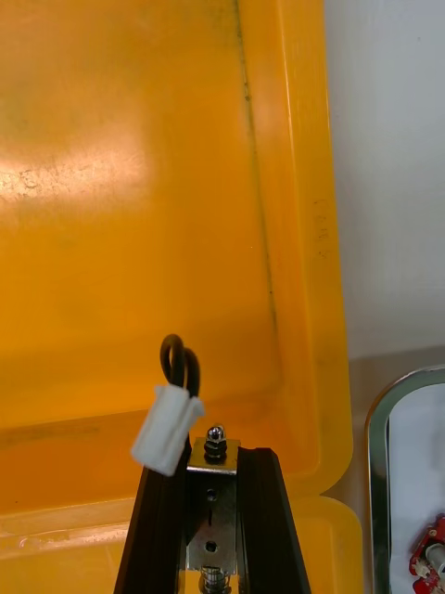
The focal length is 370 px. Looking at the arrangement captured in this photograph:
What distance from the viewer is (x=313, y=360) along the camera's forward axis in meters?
0.157

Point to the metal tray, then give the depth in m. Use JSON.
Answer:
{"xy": [379, 436], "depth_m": 0.214}

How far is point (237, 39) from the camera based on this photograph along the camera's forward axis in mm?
179

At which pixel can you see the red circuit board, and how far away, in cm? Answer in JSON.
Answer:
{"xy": [425, 562], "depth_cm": 26.4}

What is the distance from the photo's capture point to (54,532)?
0.602 feet

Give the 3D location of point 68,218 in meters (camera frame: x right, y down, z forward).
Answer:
(-0.081, -0.039, 0.203)

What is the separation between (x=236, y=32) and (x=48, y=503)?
254mm

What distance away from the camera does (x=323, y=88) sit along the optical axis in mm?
127

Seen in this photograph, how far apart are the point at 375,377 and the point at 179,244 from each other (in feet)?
0.499

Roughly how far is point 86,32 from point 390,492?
34.2 cm

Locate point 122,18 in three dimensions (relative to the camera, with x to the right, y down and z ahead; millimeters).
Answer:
(-44, -132, 176)

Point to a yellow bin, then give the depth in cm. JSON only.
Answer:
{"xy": [139, 187], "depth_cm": 19.9}

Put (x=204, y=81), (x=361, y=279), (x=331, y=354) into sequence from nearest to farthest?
(x=331, y=354), (x=204, y=81), (x=361, y=279)

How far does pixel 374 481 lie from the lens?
22.3cm

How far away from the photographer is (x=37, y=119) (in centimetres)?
18.8

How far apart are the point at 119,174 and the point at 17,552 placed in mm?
206

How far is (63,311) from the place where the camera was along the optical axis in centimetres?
21.9

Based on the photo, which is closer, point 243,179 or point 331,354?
point 331,354

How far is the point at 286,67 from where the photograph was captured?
0.411 feet

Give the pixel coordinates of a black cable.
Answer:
(179, 362)
